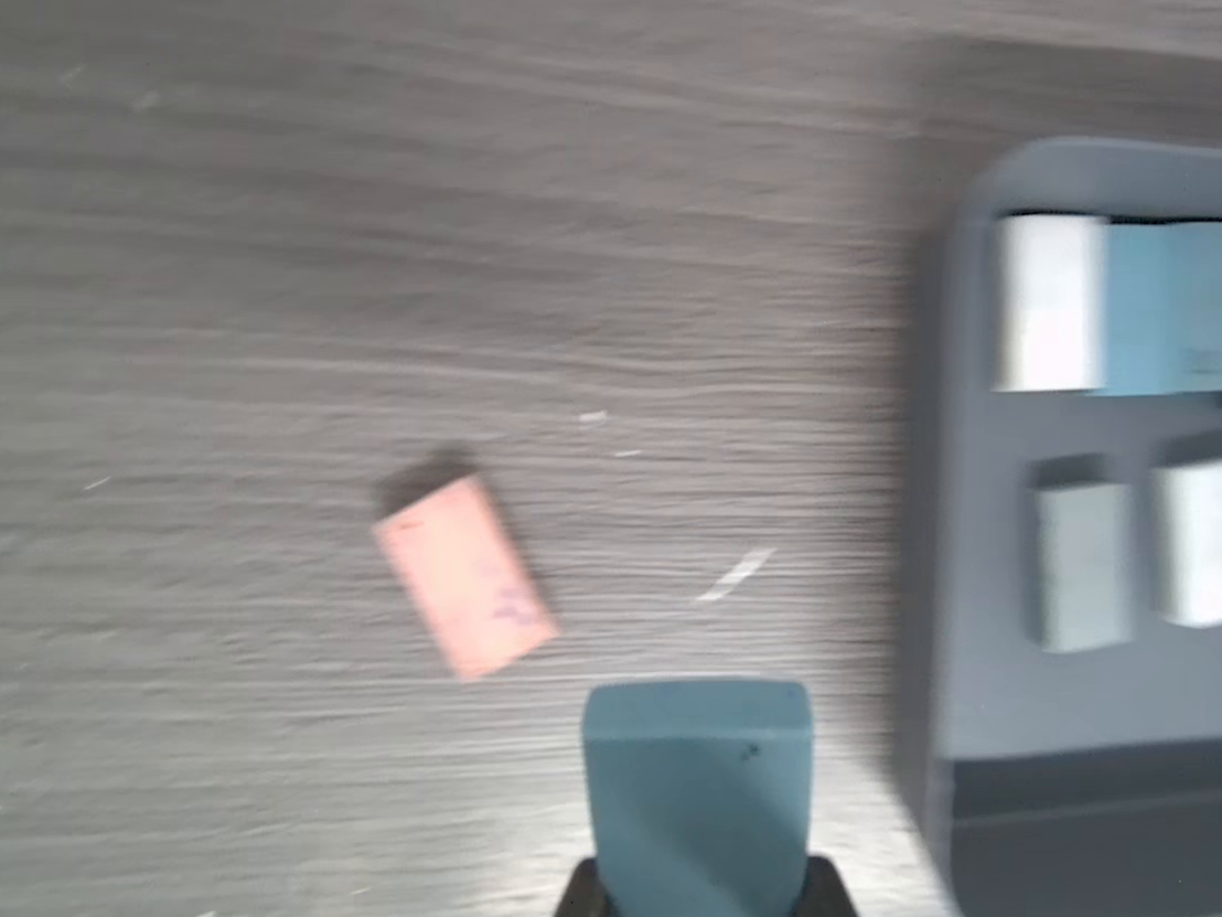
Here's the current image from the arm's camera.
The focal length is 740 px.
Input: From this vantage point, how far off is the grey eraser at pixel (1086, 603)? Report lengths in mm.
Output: 217
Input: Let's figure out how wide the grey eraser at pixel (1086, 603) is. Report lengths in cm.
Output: 2.6
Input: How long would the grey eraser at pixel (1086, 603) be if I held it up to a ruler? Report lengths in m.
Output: 0.045
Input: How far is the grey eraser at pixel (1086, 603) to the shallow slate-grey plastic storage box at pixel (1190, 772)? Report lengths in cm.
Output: 7.5
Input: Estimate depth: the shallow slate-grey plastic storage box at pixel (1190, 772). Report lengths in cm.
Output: 24.0
